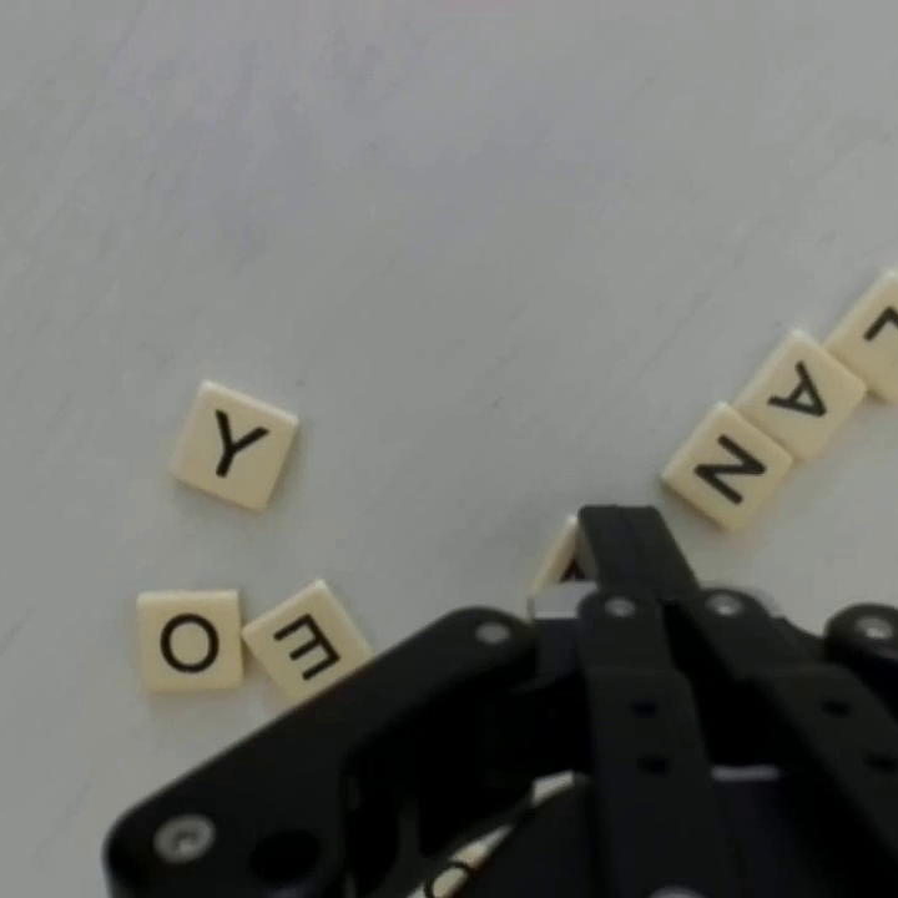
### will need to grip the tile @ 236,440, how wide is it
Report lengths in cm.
about 1.9 centimeters

